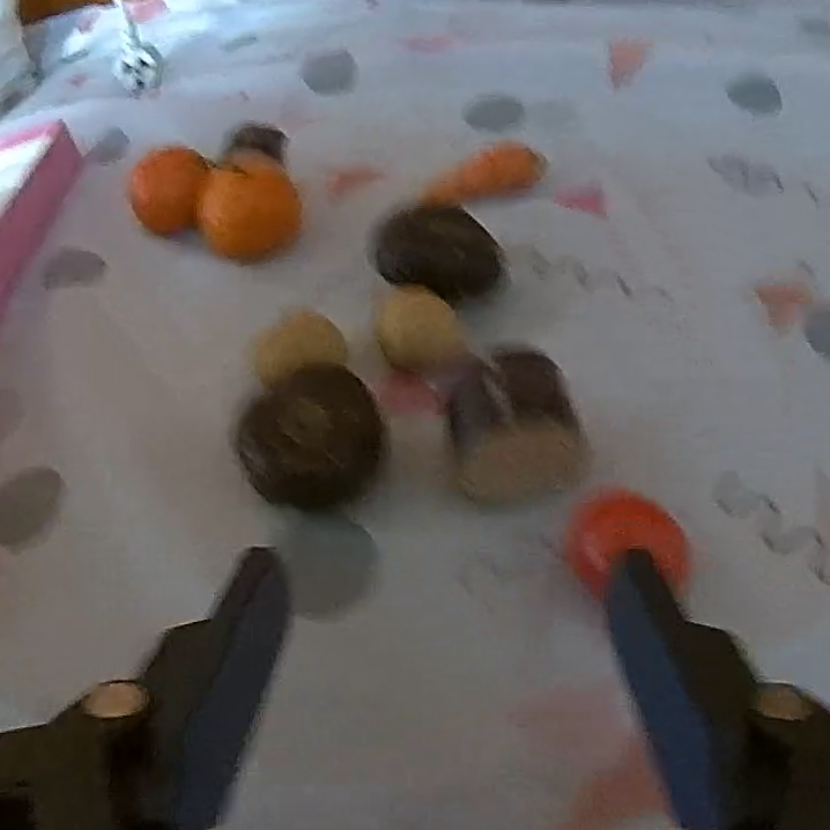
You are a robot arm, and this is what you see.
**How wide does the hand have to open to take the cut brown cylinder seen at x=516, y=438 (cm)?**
3.1 centimeters

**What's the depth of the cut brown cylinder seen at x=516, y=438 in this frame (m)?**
0.169 meters

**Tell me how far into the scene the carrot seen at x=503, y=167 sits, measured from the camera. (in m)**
0.286 meters

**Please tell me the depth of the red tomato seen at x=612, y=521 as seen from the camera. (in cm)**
15.8 centimeters

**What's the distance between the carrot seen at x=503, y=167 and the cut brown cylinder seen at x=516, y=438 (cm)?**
15.4 centimeters

